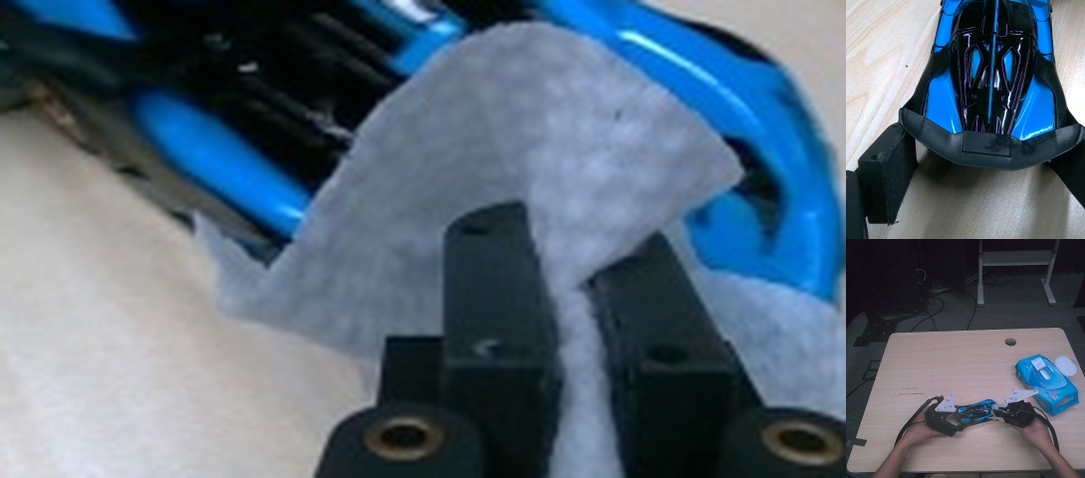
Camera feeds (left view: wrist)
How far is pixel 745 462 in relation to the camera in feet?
0.216

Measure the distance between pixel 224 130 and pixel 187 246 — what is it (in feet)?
0.091

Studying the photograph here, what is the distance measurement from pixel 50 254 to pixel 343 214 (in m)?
0.086

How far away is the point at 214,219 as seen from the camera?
14.1 cm

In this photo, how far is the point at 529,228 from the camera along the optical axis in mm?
92

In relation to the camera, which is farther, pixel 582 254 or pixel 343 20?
pixel 343 20

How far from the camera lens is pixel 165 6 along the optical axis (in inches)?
5.84

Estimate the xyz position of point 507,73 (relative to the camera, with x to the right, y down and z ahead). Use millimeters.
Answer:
(8, -15, 87)

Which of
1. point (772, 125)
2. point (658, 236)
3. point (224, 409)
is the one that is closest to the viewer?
point (658, 236)

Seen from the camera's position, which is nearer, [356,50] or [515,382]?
[515,382]

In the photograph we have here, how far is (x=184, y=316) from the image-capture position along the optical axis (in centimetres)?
15.1

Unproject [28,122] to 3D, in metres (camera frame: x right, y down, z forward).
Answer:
(-0.071, -0.021, 0.175)

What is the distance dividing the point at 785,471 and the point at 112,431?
0.105 m

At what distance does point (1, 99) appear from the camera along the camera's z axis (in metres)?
0.158

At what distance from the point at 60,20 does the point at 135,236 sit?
36 millimetres

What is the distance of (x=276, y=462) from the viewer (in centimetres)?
13.8

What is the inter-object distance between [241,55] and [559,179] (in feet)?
0.223

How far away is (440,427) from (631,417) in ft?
0.050

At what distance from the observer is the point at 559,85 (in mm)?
87

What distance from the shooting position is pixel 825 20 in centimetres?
17.0

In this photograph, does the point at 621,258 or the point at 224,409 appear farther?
the point at 224,409

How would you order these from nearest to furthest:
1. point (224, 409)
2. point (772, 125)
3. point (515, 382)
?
point (515, 382)
point (772, 125)
point (224, 409)

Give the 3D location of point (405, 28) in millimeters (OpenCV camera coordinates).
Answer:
(-2, -31, 140)
